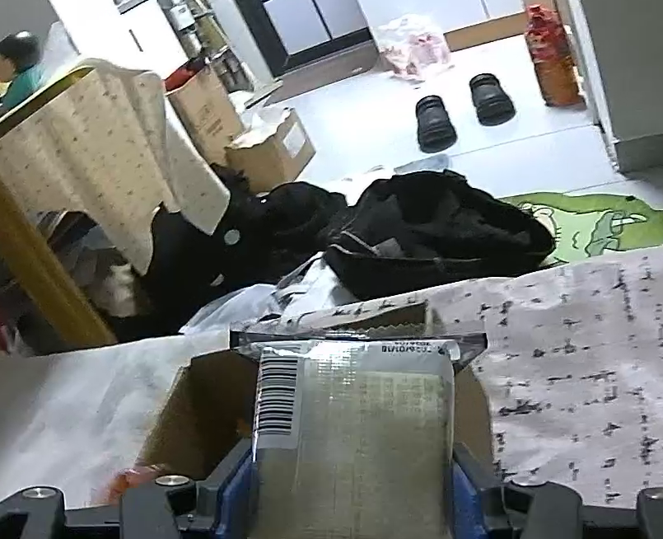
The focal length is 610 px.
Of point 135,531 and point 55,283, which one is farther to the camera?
point 55,283

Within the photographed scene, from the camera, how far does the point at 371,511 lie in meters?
0.118

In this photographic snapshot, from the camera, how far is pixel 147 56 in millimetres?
2515

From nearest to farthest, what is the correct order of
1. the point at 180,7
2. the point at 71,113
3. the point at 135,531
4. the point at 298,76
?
the point at 135,531 < the point at 71,113 < the point at 180,7 < the point at 298,76

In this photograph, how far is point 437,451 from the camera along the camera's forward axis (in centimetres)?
12.2

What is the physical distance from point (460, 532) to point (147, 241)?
1.187m

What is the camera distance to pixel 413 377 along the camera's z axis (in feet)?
0.427

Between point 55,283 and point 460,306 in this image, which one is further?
point 55,283

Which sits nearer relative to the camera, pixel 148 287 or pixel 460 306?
pixel 460 306

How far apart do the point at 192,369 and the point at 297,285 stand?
828 mm

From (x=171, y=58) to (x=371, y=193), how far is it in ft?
6.143

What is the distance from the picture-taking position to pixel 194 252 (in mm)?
1418

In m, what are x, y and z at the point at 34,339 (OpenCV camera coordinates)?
(-0.651, 0.146, 1.234)

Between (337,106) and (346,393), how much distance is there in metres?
2.391

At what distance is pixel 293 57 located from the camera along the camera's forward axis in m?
3.127

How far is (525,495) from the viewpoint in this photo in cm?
9.1

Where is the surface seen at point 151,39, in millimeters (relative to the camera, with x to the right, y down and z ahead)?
(-813, -1038, 2568)

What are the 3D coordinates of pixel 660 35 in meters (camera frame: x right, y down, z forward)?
(0.670, -0.494, 1.077)

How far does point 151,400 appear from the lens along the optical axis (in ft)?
1.659

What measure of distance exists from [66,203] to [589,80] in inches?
47.74

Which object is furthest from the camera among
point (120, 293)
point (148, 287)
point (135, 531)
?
point (120, 293)

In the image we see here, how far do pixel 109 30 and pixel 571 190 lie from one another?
1257 mm

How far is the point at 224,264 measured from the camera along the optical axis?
1.429m
